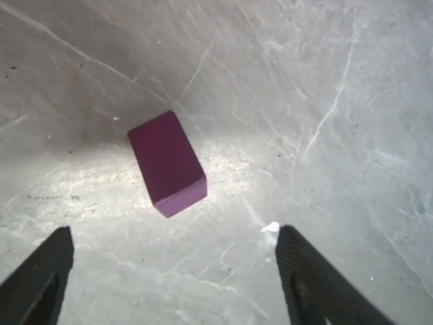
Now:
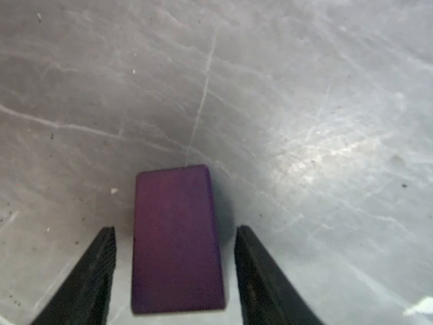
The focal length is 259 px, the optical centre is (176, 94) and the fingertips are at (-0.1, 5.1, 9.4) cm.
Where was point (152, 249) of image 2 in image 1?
[152, 158]
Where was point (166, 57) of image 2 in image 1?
[181, 41]
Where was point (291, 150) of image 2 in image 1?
[232, 121]
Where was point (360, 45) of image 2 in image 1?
[279, 74]
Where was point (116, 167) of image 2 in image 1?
[124, 102]
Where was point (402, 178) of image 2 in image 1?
[279, 151]
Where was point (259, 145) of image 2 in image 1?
[217, 113]
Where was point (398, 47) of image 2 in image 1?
[294, 81]
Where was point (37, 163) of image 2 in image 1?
[60, 82]
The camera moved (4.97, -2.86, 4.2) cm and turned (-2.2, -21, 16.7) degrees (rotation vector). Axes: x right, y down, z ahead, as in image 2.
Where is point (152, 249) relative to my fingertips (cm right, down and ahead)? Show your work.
In image 1: (152, 158)
Lens distortion: small
Without the rotation = (152, 158) rotated by (2.2, 21, -16.7) degrees = (266, 140)
Shift in x = 266 - 152 = 114 px
Pixels from centre = 266 - 176 = 90 px
Depth = (focal length × move right - pixels from centre × move ahead) / shift = (259 × 4.97 - 90 × 4.2) / 114 = (1287.23 - 378) / 114 = 909.23 / 114 = 8.0 cm
Right of the camera ≈ -0.7 cm
Down from the camera ≈ 4.5 cm
From the fingertips = (right, down, depth) - fingertips = (-0.7, 4.5, 8.0) - (-0.1, 5.1, 9.4) = (-0.6, -0.6, -1.4) cm
Between the fingers? maybe
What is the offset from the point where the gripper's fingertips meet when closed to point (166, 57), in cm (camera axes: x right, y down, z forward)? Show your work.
In image 1: (181, 41)
Lens distortion: small
Without the rotation = (181, 41) rotated by (2.2, 21, -16.7) degrees = (261, 13)
Shift in x = 261 - 166 = 95 px
Pixels from centre = 261 - 176 = 85 px
Depth = (focal length × move right - pixels from centre × move ahead) / shift = (259 × 4.97 - 85 × 4.2) / 95 = (1287.23 - 357) / 95 = 930.23 / 95 = 9.8 cm
Right of the camera = (x - centre x) × depth / focal length = (166 - 176) × 9.8 / 259 = -0.4 cm
Down from the camera = (y - centre y) × depth / focal length = (57 - 94) × 9.8 / 259 = -1.4 cm
From the fingertips = (right, down, depth) - fingertips = (-0.4, -1.4, 9.8) - (-0.1, 5.1, 9.4) = (-0.3, -6.5, 0.4) cm
Between the fingers? no
